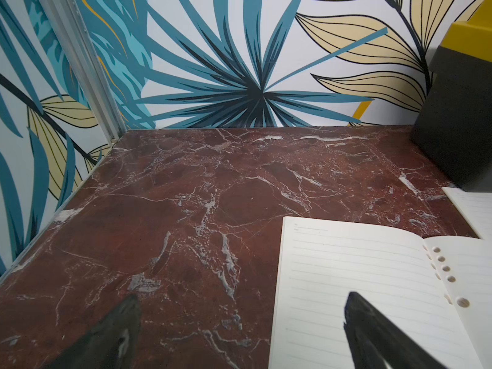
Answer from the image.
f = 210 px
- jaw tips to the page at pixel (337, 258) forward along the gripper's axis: 3.6 in
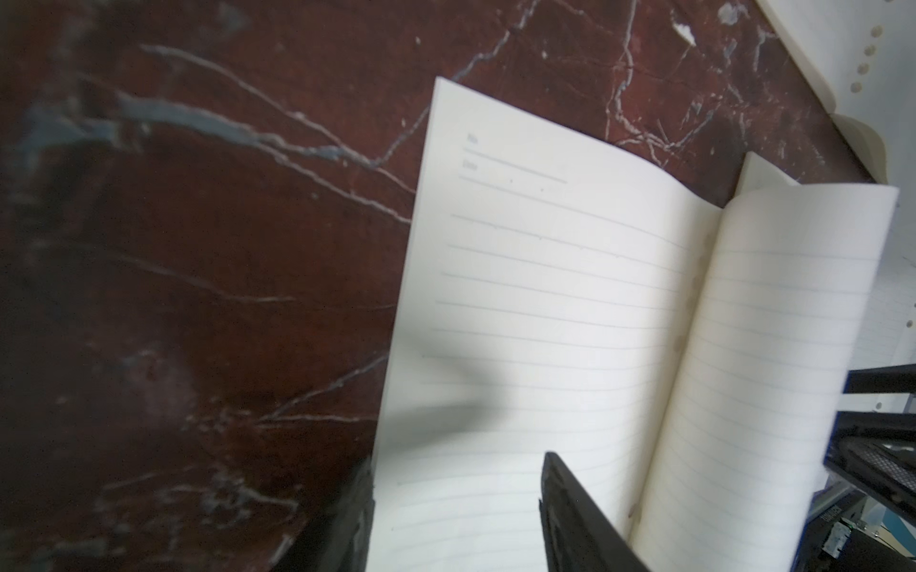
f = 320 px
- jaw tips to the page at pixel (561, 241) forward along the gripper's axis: 1.7 in
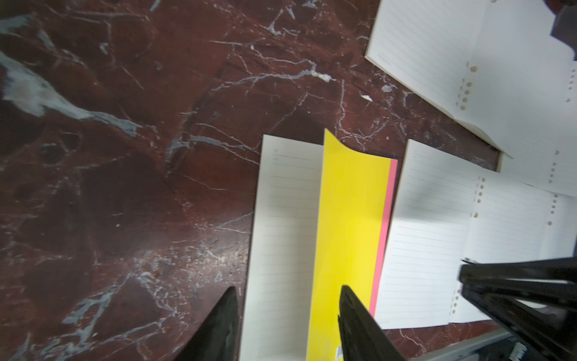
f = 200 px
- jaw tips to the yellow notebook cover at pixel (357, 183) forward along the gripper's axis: 4.7 in
